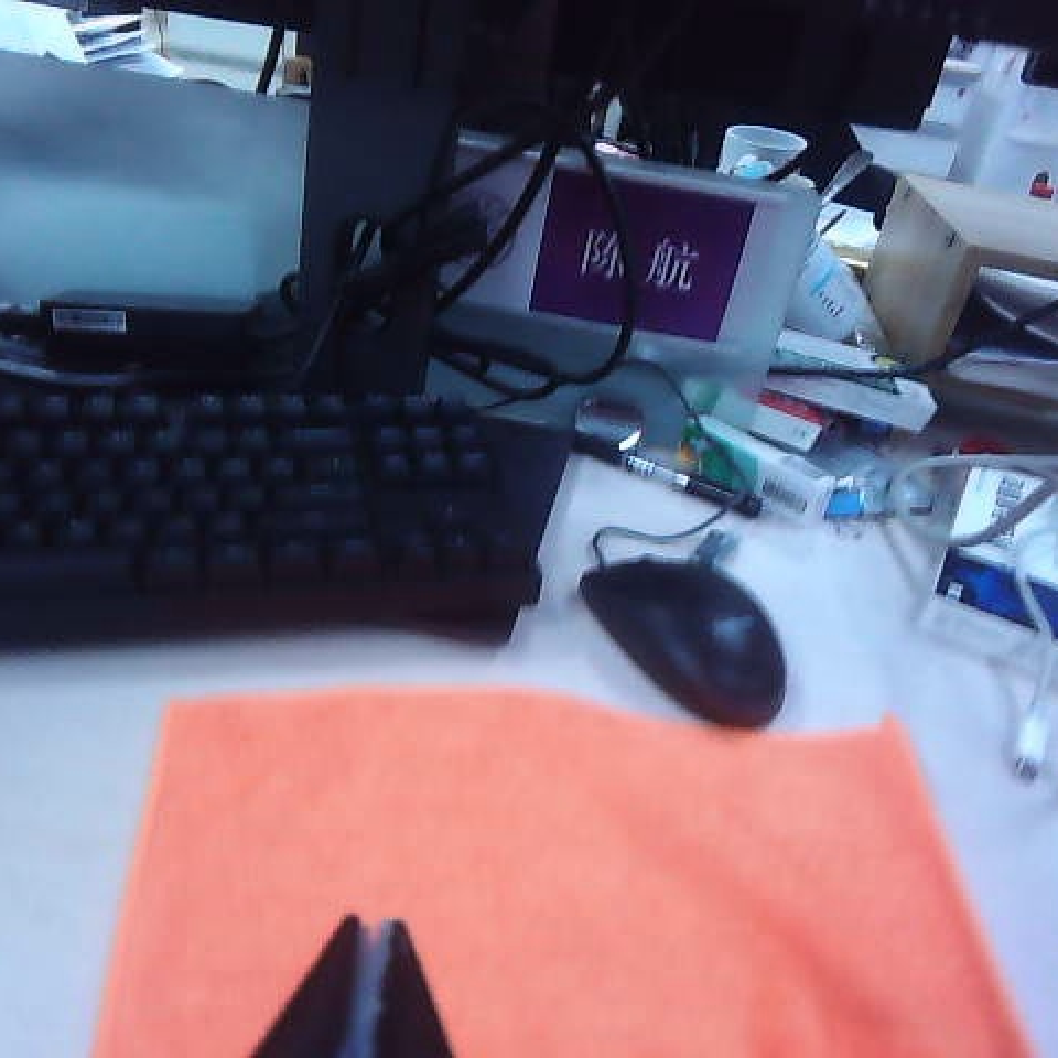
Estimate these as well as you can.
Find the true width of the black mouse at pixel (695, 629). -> 0.058 metres
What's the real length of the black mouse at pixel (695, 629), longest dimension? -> 0.092 metres
